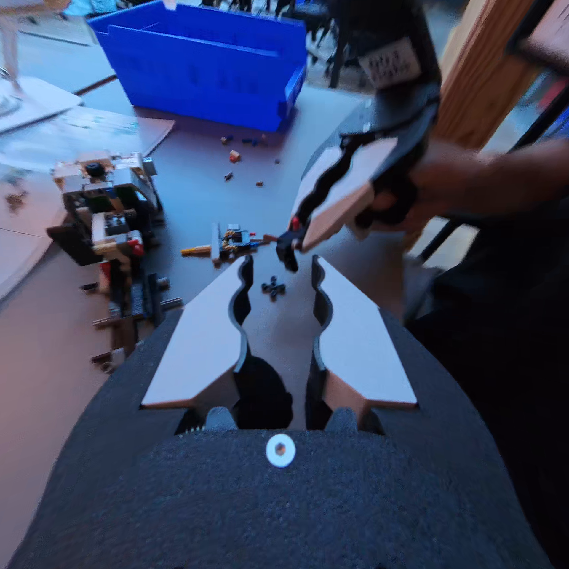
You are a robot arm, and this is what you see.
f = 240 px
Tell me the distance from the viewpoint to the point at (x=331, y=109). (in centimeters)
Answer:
48.2
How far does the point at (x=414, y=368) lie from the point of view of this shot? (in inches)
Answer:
2.8
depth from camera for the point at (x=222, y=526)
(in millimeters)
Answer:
40
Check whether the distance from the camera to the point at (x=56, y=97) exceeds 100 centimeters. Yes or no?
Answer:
no
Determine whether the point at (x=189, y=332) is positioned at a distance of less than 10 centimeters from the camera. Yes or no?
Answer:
yes
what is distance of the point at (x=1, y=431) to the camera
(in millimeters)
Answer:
159
